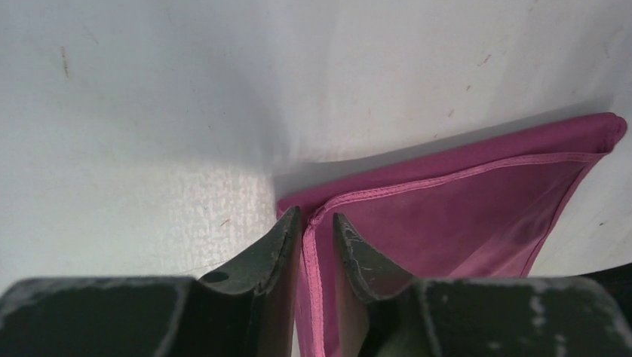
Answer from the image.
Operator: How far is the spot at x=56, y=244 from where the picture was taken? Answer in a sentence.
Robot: From the lens, the spot at x=56, y=244 is about 136 mm away.
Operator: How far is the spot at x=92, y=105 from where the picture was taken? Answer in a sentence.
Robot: From the lens, the spot at x=92, y=105 is about 113 mm away.
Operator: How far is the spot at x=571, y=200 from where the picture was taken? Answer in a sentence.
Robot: From the lens, the spot at x=571, y=200 is about 289 mm away.
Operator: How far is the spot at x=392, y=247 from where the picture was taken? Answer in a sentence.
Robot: From the lens, the spot at x=392, y=247 is about 218 mm away.
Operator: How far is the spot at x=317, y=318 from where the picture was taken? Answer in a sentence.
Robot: From the lens, the spot at x=317, y=318 is about 214 mm away.
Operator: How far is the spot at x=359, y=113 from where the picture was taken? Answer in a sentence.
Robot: From the lens, the spot at x=359, y=113 is about 155 mm away.
